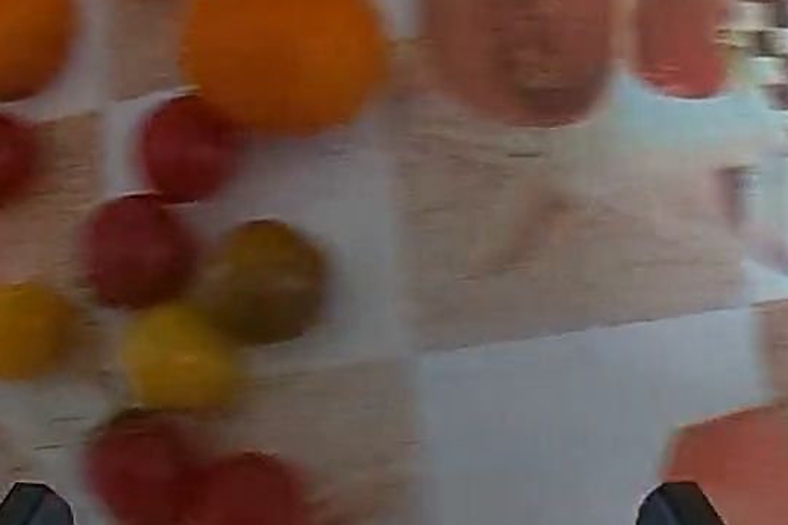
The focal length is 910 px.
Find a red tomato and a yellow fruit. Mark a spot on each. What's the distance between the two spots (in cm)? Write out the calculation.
Red tomato: at (190, 152), depth ≈ 17.2 cm
Yellow fruit: at (172, 358), depth ≈ 16.1 cm
Difference across the image ≈ 3.9 cm
Depth difference = 17.2 - 16.1 = 1.1 cm
Total distance = √(difference across the image² + depth difference²) = √(3.9² + 1.1²) = 4.1 cm
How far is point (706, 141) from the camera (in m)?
0.163
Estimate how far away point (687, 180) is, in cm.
16.2
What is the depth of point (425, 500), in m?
0.159
